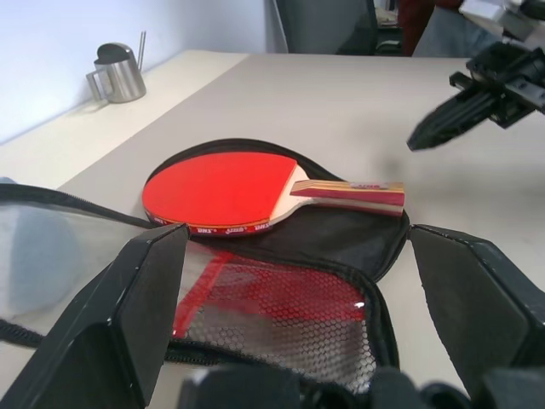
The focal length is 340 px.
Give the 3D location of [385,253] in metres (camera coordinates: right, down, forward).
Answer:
(0.092, 0.037, 0.270)

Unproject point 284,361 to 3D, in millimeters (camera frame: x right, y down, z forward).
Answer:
(8, 84, 182)

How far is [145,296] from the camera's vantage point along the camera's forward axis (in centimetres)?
7.0

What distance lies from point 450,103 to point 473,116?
0.024 meters

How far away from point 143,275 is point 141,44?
786 millimetres

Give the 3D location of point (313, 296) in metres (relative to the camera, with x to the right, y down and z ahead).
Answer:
(0.028, 0.058, 0.220)

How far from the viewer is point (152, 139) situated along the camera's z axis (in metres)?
0.484

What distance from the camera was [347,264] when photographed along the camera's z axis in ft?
0.860

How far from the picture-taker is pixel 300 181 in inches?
12.92

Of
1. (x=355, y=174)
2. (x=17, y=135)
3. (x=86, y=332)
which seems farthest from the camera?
(x=17, y=135)

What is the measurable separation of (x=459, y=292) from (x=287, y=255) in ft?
0.628

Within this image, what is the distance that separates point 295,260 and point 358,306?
65mm

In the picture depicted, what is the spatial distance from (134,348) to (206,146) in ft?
1.241

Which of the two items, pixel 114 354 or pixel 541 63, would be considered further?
pixel 541 63

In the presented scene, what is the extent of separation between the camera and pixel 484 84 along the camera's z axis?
9.98 inches

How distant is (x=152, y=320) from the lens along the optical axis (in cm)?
7.3

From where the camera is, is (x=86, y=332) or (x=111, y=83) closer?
(x=86, y=332)

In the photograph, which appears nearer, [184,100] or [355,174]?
[355,174]

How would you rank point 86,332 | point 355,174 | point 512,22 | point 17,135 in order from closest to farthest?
point 86,332 < point 512,22 < point 355,174 < point 17,135

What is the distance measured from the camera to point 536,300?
61mm

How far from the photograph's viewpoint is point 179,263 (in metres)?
0.095

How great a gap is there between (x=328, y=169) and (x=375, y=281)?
167mm

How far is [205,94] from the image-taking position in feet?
2.039
